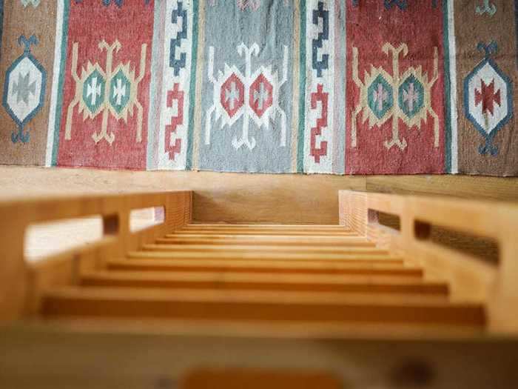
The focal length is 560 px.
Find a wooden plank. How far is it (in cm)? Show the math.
Pixel: (258, 307)
Edge pixels: (45, 301), (483, 313)
Apparent size = sqrt((483 - 45)^2 + (313 - 301)^2) = 438 px
Actual size ≈ 64.0 cm
Distance from the camera = focal length * actual size / apparent size = 560 * 64.0 / 438 = 81.8 cm
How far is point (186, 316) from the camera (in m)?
0.813
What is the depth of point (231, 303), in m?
0.814
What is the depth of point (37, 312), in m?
0.820
